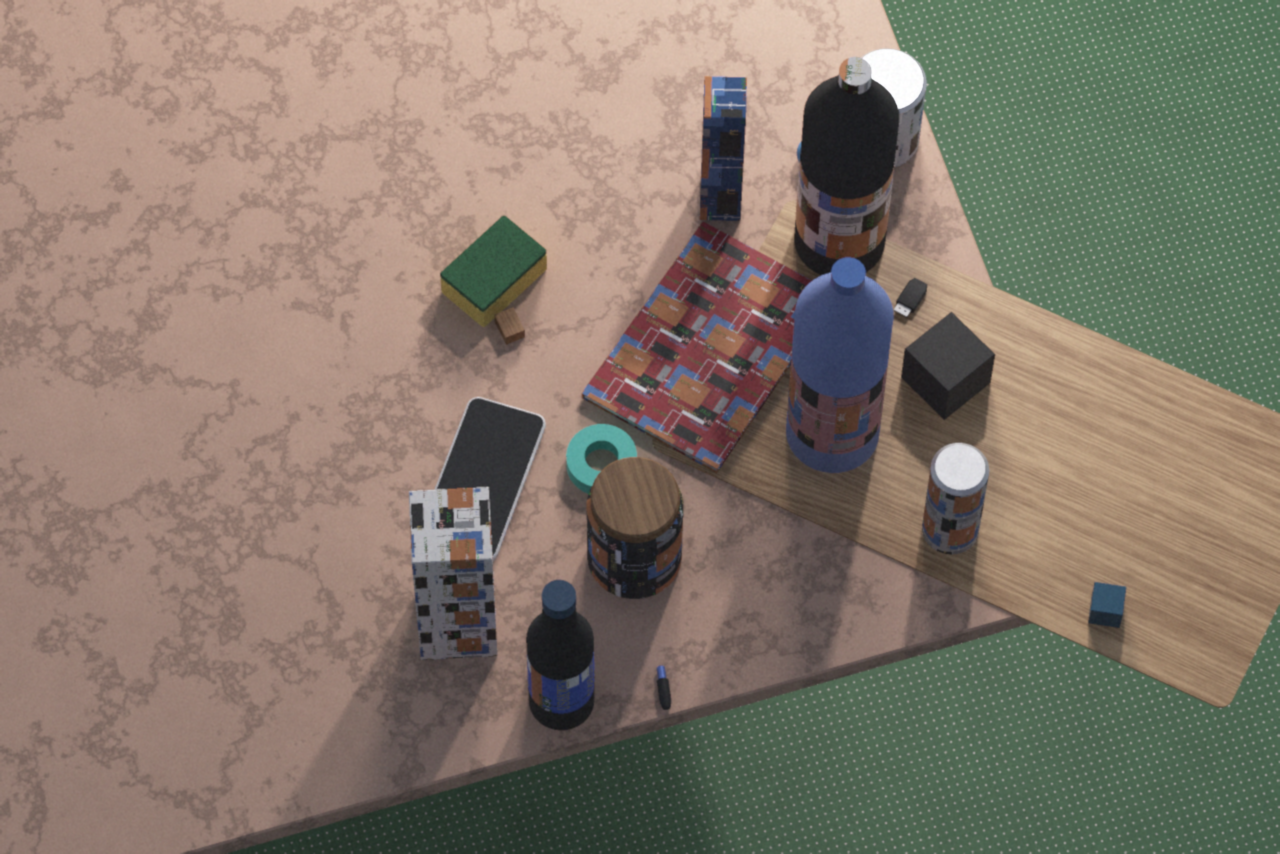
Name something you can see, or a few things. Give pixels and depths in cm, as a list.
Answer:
- sponge (493, 270): 421.7 cm
- plug (663, 688): 405.5 cm

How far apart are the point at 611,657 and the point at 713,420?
0.255 metres

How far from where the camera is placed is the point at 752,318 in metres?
4.223

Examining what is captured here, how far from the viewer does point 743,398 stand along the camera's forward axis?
4185 mm

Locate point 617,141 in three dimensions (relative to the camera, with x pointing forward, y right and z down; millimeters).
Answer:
(4325, -22, -277)

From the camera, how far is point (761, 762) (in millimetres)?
5006

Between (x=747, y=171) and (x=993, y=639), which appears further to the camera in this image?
(x=993, y=639)

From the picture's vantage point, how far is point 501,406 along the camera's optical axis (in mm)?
4186

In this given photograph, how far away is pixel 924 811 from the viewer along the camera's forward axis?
196.08 inches

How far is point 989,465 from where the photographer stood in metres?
4.167

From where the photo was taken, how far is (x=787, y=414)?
414.9 cm

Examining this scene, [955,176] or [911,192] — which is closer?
[911,192]

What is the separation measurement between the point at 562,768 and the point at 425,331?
91.3 cm

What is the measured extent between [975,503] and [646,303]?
402 millimetres

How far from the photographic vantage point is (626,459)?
402.2cm

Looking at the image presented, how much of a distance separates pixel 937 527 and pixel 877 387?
0.479 feet

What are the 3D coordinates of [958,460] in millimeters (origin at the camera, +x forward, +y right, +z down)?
(4020, 287, 30)
